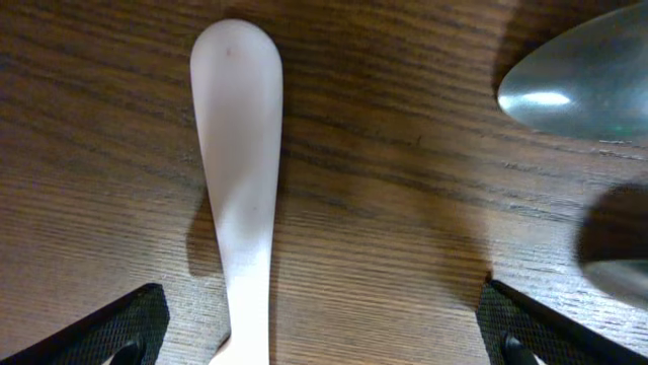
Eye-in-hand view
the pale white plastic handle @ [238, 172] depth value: 84 millimeters
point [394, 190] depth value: 89 millimeters
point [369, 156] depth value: 87 millimeters
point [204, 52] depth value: 75 millimeters
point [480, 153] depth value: 84 millimeters
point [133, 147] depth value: 95 millimeters
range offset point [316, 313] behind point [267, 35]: 28 millimeters
